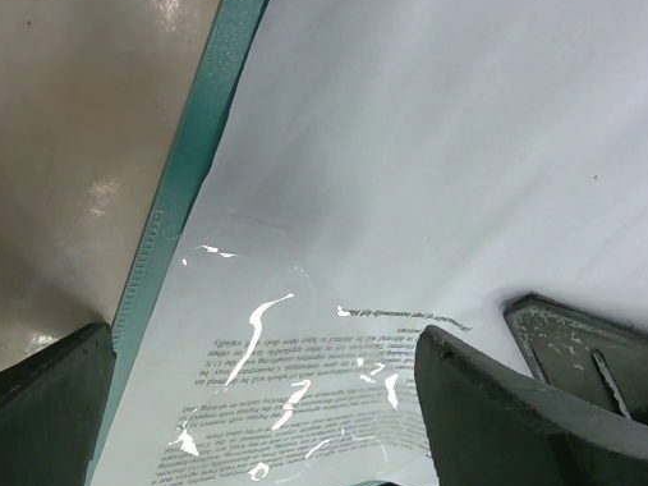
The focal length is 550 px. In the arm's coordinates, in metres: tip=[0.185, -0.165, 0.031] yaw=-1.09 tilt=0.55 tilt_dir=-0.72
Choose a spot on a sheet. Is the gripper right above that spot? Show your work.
Sheet: at (505, 136)
Spot straight below the gripper: (222, 294)
Error right in the picture ≈ 0.104 m
Error up in the picture ≈ 0.028 m
Picture right, in the arm's axes = (cos(yaw), sin(yaw)) = (cos(-1.09), sin(-1.09)) = (0.462, -0.887)
Picture up, in the arm's axes = (-sin(yaw), cos(yaw)) = (0.887, 0.462)
Move = error right × picture right + error up × picture up = 0.104 × (0.462, -0.887) + 0.028 × (0.887, 0.462) = (0.073, -0.079) m
Goal = tip + move = (0.185, -0.165) + (0.073, -0.079) = (0.258, -0.244) m
Distance to move = √(0.073² + (-0.079)²) = 0.108 m
Lined up (within 0.02 m)? 0.108 ≥ 0.02, so no
